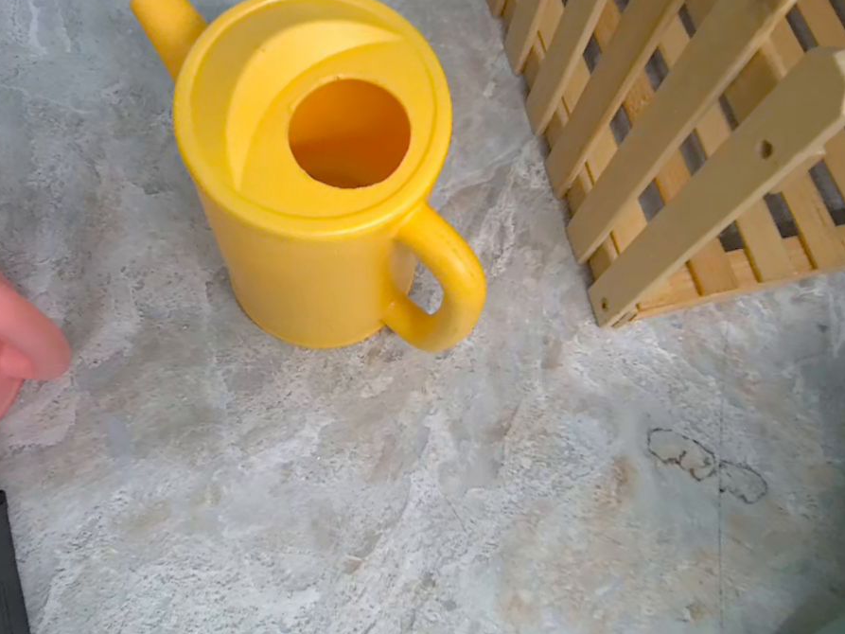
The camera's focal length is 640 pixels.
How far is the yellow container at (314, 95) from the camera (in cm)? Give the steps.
Physical size ≈ 8.8 cm
Edge pixels: (197, 186), (449, 97)
Size in the image = √((449 - 197)² + (186 - 97)²) = 267 px
Distance = focal length × physical size / size in the image = 640 × 8.8 / 267 = 21.1 cm
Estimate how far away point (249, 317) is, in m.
0.31
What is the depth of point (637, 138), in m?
0.26
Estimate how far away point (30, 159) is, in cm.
33.2
